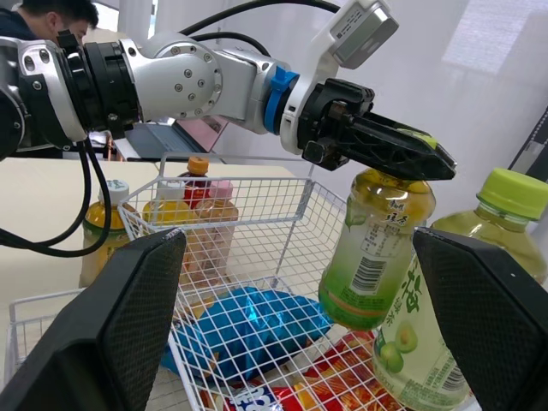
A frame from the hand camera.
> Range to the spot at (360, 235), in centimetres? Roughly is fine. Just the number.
22
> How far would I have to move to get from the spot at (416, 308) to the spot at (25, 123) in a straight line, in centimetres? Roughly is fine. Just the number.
27
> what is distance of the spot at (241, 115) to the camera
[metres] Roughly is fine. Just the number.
0.27
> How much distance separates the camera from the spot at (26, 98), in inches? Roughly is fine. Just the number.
8
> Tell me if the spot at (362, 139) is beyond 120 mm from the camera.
yep
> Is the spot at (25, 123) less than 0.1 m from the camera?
nope
